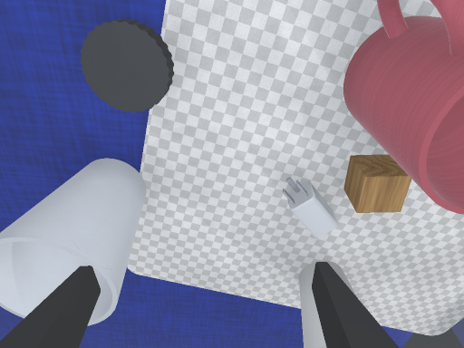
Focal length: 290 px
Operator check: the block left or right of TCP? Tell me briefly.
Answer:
Right, no doubt.
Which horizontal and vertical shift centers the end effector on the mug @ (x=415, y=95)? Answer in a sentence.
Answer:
I'd say 3.4 inches to the right and 1.7 inches up.
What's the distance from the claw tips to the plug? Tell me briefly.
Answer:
About 5.9 inches from the plug.
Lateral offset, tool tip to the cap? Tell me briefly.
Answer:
Estimate: 2.3 inches to the left.
